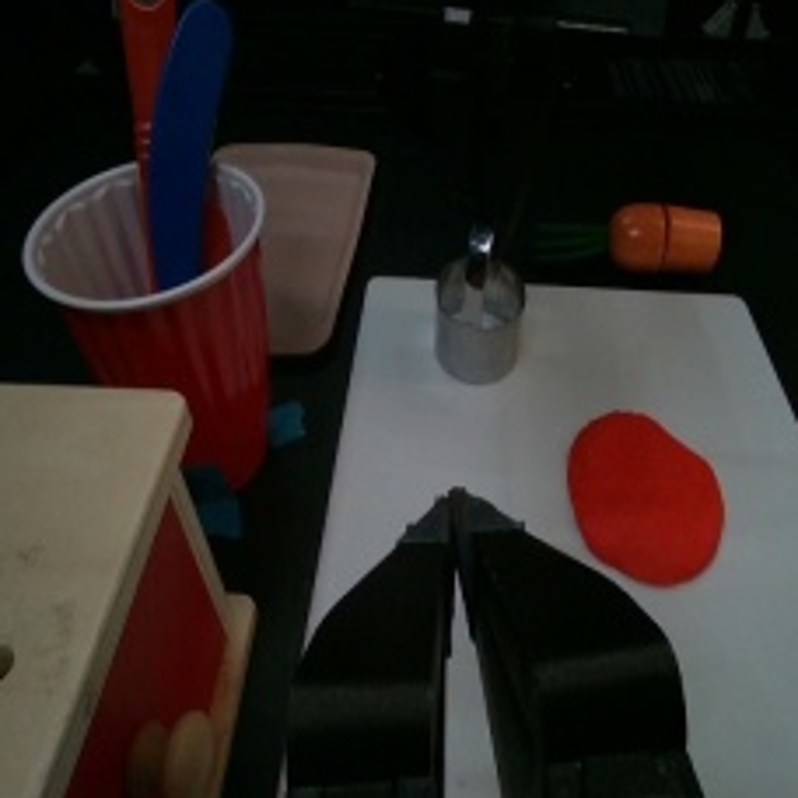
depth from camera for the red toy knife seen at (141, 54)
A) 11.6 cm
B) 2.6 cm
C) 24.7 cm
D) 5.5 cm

C)

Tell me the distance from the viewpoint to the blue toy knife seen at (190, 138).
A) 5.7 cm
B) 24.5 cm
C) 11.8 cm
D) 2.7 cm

B)

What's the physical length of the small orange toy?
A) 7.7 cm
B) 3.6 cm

A)

